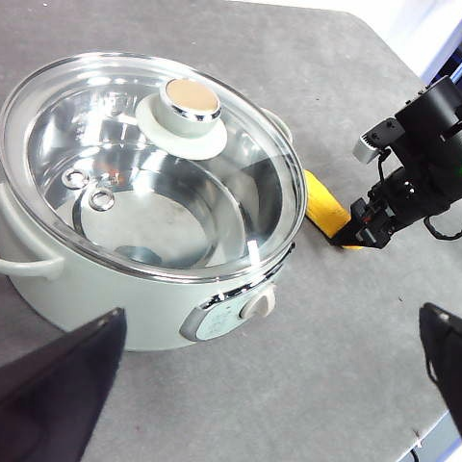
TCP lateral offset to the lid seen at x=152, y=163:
left by 125 mm
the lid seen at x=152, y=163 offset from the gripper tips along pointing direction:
332 mm
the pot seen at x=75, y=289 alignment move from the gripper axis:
left by 134 mm, down by 69 mm
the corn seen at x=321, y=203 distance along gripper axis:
418 mm
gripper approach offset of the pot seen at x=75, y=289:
151 mm
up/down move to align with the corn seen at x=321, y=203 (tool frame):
down by 89 mm
